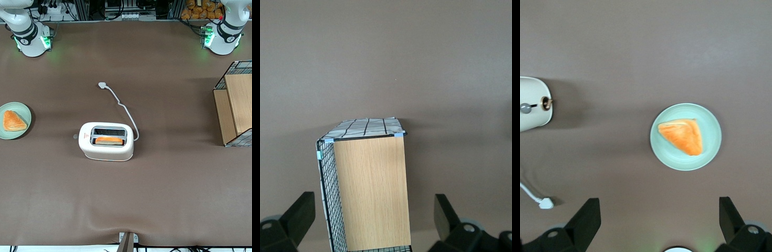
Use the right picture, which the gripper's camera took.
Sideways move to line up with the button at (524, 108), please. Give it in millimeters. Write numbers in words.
Left: three hundred twenty-six millimetres
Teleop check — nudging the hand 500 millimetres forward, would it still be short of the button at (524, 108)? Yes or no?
No
